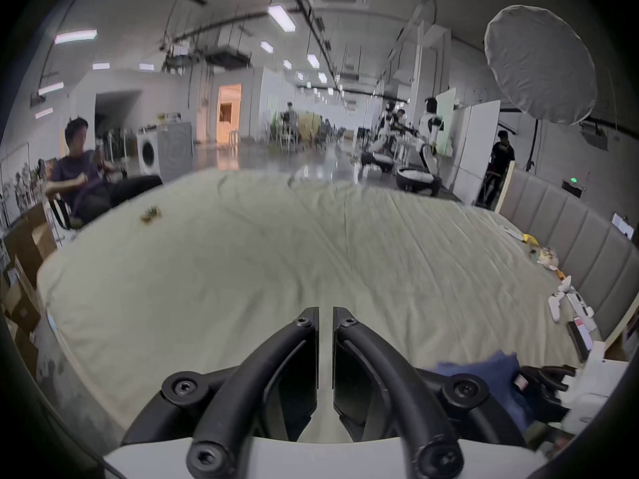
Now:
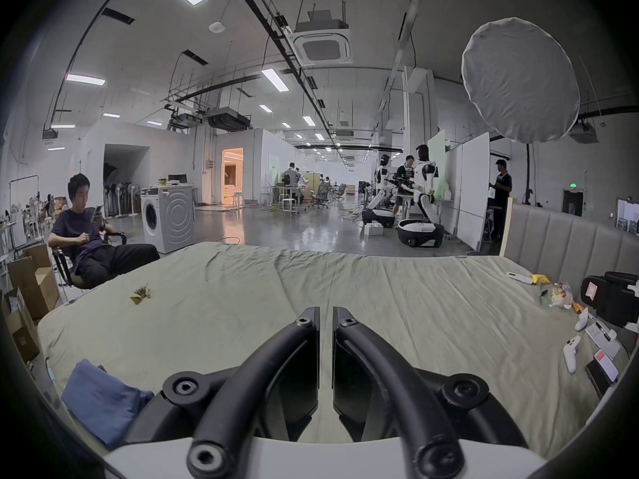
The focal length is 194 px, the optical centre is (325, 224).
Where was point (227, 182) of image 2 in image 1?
[222, 120]
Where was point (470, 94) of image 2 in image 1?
[490, 59]
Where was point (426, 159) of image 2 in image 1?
[433, 112]
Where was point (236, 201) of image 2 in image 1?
[232, 139]
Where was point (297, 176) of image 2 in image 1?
[296, 115]
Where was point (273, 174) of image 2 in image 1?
[271, 112]
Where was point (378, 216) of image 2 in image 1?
[377, 160]
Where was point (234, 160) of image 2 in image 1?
[230, 99]
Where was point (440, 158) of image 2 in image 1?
[447, 114]
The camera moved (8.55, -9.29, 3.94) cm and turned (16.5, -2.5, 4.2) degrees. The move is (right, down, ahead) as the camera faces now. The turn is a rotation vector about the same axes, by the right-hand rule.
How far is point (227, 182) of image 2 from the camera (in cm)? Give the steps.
Match in image 1: (222, 120)
Lens distortion: too large to triangulate
Depth by eye ~ 688.3 cm
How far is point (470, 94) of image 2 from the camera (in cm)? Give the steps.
Match in image 1: (490, 59)
Lens distortion: too large to triangulate
Depth by eye ~ 82.6 cm
